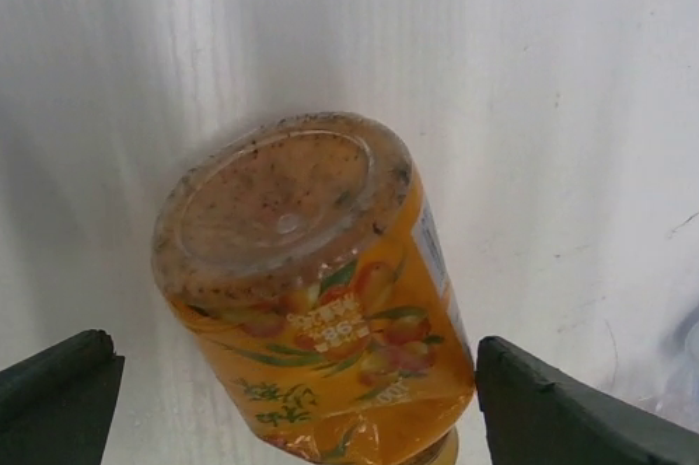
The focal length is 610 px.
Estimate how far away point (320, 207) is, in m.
0.131
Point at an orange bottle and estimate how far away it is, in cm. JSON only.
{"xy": [297, 264], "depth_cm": 12.1}
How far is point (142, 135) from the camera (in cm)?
15.4
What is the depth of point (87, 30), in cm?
14.0
